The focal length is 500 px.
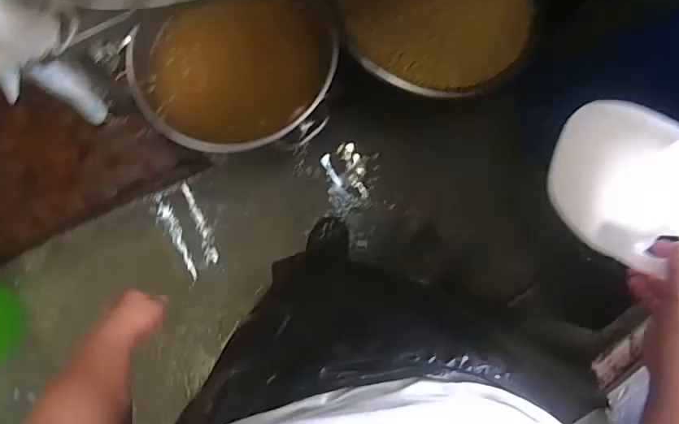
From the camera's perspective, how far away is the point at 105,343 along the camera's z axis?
1.698ft

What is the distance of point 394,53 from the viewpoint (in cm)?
110.6

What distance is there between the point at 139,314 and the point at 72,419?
0.251 m

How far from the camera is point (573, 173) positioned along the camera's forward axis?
0.558 m

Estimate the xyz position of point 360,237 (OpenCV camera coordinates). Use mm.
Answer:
(61, 73, 1444)

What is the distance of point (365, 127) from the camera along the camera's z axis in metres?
1.423

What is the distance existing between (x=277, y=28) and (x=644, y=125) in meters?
0.857

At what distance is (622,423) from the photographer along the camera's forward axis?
2.063 feet

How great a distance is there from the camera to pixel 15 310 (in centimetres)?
133.2

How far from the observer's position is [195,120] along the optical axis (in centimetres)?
105.1

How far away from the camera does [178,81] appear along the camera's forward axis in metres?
1.045

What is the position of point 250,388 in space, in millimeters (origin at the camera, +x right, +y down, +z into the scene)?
(-67, 136, 362)

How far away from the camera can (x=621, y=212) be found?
496 mm

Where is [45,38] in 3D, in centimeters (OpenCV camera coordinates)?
(-36.2, -20.4, 51.0)
